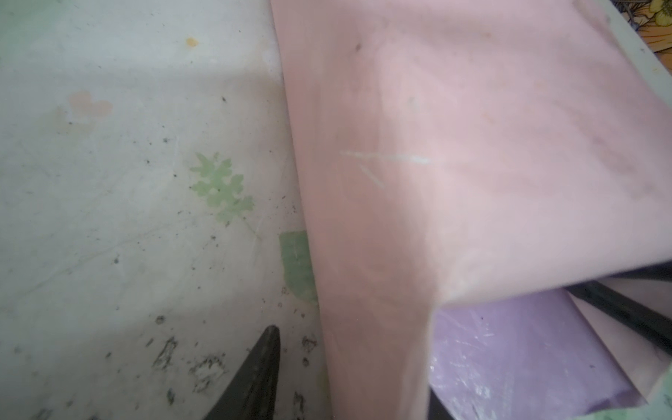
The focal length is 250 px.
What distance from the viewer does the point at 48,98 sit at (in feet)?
0.335

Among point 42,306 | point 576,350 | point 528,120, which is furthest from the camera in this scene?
point 576,350

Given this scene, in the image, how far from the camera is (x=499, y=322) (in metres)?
0.129

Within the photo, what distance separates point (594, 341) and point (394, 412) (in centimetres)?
14.7

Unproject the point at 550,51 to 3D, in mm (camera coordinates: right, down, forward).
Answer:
(60, -42, 70)

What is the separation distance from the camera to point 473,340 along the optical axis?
0.402 ft

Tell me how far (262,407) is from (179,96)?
0.130m

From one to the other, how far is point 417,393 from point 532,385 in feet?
0.338

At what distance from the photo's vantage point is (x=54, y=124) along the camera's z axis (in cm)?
10.0

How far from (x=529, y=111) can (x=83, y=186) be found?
0.491 feet

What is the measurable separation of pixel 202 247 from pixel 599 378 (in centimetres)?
20.9

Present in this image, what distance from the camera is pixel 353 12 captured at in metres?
0.061

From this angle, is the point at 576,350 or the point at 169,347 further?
the point at 576,350

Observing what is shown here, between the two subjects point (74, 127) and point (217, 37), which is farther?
point (217, 37)

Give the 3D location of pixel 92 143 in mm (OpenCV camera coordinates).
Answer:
(-104, -27, 102)

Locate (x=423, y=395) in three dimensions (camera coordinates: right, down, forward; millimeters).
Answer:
(21, 42, 64)

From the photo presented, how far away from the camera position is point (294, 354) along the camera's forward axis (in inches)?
4.02

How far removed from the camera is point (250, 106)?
5.19 inches

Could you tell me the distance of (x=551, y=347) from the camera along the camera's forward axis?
0.135 meters

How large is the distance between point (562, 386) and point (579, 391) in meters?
0.011

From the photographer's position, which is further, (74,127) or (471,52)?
(74,127)

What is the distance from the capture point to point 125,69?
11.7 cm

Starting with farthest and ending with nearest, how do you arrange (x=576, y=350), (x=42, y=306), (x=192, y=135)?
(x=576, y=350) > (x=192, y=135) > (x=42, y=306)
